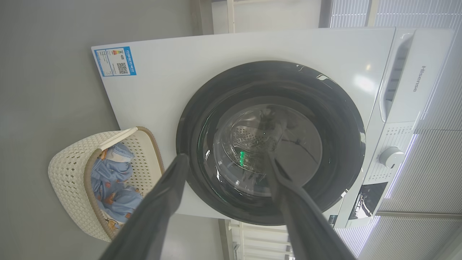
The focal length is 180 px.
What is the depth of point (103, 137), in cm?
39.6
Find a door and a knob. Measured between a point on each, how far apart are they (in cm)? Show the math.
Door: at (202, 119), depth ≈ 44.2 cm
Knob: at (392, 157), depth ≈ 43.5 cm
Offset across the image ≈ 48.7 cm
Depth offset = 44.2 − 43.5 = 0.7 cm
Distance = √(offset across the image² + depth offset²) = √(48.7² + 0.7²) = 48.7 cm
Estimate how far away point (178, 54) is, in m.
0.402
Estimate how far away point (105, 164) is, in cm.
43.8
